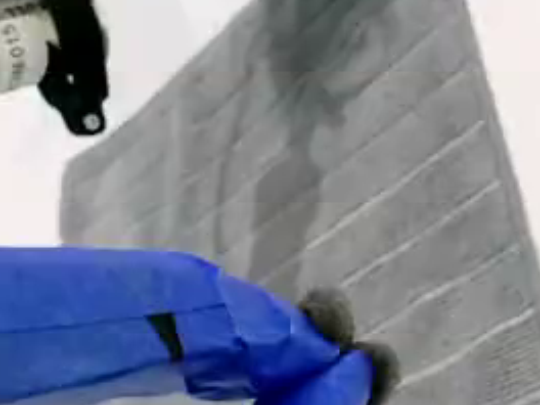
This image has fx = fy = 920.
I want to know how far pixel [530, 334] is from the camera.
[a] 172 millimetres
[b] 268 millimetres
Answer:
[b] 268 millimetres
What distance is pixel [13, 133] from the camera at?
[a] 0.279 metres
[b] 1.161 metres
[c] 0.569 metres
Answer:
[c] 0.569 metres
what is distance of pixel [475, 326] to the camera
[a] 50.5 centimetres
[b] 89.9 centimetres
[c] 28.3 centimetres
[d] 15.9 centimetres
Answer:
[c] 28.3 centimetres
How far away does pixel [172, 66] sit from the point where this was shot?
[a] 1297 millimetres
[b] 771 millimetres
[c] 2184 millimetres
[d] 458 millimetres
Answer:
[d] 458 millimetres
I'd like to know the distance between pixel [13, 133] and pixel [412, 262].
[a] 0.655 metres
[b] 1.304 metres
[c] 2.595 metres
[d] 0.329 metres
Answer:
[d] 0.329 metres
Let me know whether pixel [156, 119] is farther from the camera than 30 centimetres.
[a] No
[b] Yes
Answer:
[b] Yes
